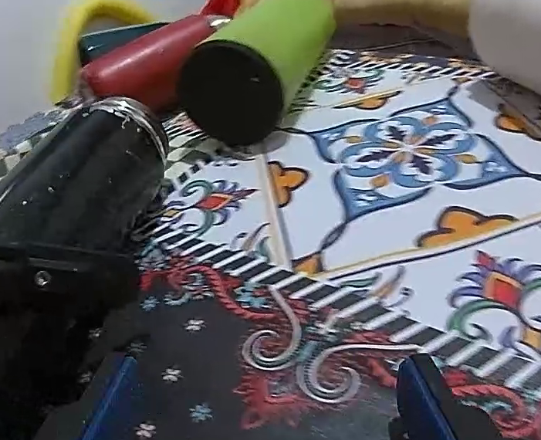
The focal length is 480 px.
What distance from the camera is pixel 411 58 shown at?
0.328m

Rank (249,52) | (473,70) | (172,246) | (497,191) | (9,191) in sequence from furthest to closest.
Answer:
1. (473,70)
2. (249,52)
3. (172,246)
4. (497,191)
5. (9,191)

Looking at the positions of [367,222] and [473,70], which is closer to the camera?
[367,222]

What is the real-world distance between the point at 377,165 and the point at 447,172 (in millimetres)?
34

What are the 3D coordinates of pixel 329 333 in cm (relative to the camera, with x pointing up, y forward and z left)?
(-3.7, 15.4, -1.9)

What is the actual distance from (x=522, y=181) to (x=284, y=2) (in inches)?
8.19

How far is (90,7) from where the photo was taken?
128.9cm

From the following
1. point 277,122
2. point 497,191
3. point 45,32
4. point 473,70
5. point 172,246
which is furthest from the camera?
point 45,32

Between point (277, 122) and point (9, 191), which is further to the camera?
point (277, 122)

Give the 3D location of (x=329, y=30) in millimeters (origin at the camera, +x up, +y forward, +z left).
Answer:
(144, 342, -45)

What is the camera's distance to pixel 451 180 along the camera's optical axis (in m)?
0.203

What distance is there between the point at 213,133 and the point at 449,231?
0.503 ft

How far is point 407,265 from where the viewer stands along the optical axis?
0.170 meters

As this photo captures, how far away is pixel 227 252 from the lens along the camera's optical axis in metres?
0.202

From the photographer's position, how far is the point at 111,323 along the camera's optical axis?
18.3cm

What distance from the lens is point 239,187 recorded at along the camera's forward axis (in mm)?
241

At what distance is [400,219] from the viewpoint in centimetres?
19.0

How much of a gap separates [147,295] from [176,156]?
0.391 ft

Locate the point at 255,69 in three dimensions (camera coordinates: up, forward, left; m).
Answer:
(0.079, 0.243, 0.008)

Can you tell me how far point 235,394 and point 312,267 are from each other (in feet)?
0.195

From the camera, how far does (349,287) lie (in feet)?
0.551

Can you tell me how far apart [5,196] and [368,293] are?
0.453 ft

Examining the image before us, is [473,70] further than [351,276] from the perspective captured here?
Yes
